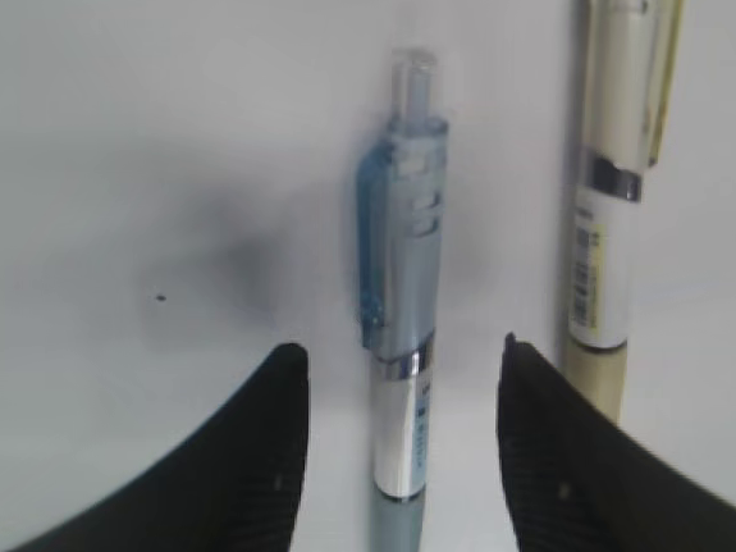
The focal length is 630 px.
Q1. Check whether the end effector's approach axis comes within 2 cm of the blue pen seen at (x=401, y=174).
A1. No.

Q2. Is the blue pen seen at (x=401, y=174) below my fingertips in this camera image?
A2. No.

